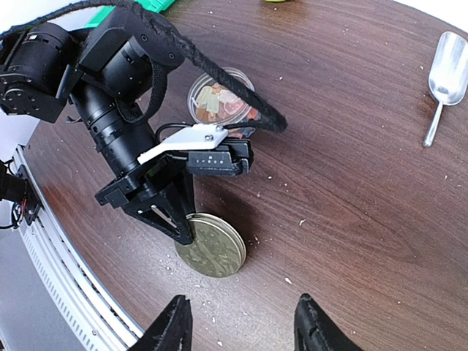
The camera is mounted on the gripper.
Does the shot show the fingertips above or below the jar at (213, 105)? below
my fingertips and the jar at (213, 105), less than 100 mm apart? no
